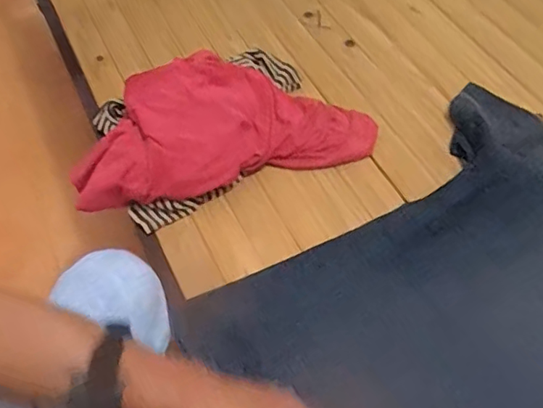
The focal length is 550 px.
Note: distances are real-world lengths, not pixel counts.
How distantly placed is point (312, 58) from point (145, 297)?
1.681ft

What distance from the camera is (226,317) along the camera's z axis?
0.59m

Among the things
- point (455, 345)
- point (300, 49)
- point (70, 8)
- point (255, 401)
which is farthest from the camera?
point (70, 8)

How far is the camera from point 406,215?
0.68 meters

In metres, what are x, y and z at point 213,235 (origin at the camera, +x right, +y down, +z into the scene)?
(-0.071, 0.038, 0.667)

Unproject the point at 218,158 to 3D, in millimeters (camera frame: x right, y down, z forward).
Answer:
(-66, -56, 676)

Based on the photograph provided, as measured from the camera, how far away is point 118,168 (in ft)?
2.16

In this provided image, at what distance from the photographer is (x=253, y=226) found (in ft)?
2.20

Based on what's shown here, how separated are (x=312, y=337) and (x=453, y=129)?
36.4 cm

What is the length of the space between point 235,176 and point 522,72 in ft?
2.76

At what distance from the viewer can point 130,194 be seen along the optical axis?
665 mm

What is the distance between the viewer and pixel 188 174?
660mm

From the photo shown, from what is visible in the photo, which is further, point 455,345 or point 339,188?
point 339,188

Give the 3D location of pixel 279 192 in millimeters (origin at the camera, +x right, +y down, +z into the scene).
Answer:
(10, -14, 702)

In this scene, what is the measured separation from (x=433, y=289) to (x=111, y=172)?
1.306 feet

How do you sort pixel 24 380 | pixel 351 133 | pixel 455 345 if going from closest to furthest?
1. pixel 24 380
2. pixel 455 345
3. pixel 351 133

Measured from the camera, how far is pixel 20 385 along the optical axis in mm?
382

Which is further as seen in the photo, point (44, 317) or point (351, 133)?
point (351, 133)

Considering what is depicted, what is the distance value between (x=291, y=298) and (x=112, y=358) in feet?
0.86

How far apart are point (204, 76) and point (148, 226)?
0.21 meters

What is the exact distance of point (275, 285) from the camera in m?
0.63

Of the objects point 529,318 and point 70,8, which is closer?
point 529,318

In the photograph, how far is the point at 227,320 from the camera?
592 mm
